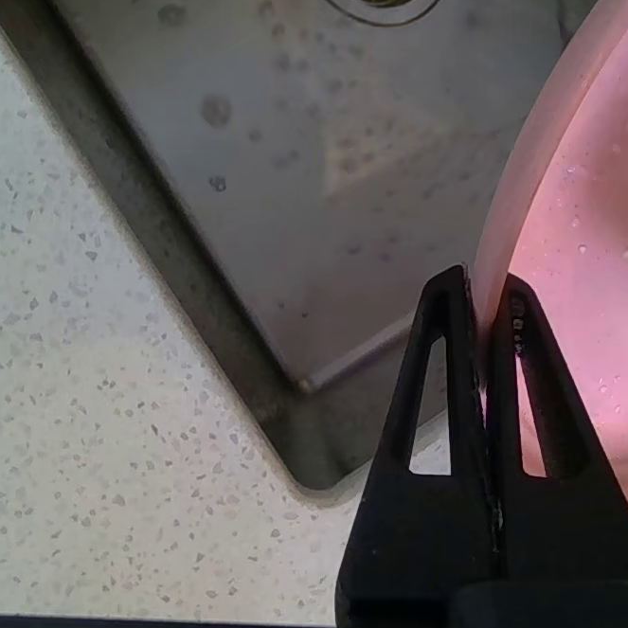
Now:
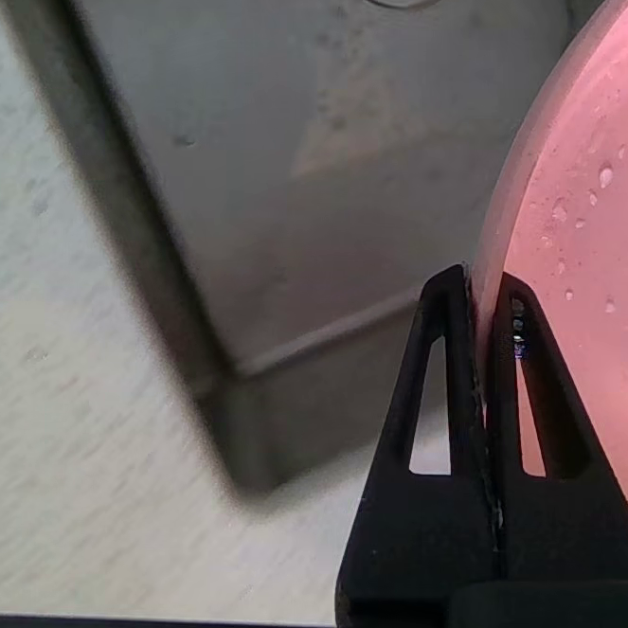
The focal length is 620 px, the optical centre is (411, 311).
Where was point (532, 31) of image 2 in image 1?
[528, 21]
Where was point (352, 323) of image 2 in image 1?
[398, 329]
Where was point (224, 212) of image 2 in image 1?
[263, 244]
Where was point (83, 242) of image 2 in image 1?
[133, 280]
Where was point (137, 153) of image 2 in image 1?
[177, 204]
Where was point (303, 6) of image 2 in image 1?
[306, 41]
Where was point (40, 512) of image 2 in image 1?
[129, 525]
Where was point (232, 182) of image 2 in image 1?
[265, 215]
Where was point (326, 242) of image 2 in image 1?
[361, 256]
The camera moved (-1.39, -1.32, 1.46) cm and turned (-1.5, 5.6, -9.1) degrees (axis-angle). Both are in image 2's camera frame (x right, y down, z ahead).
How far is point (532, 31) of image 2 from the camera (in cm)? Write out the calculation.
In image 1: (528, 21)
Lens distortion: small
With the camera's turn undone = (528, 21) rotated by (1.5, -5.6, 9.1) degrees = (513, 24)
Parallax in x = 513 − 532 = -19 px
Pixels from centre = 513 − 411 = 102 px
Depth = (focal length × move right − pixels from centre × move ahead) ÷ parallax = (620 × (-1.39) − 102 × 1.46) ÷ (-19) = (-861.8 − 148.92) ÷ (-19) = -1010.72 ÷ (-19) = 53.2 cm
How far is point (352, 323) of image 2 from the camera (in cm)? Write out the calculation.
In image 1: (398, 329)
Lens distortion: small
With the camera's turn undone = (398, 329) rotated by (1.5, -5.6, 9.1) degrees = (336, 306)
Parallax in y = 306 − 323 = -17 px
Pixels from centre = 306 − 311 = -5 px
Depth = (focal length × move down − pixels from centre × move ahead) ÷ parallax = (620 × (-1.32) − (-5) × 1.46) ÷ (-17) = (-818.4 − (-7.3)) ÷ (-17) = -811.1 ÷ (-17) = 47.7 cm
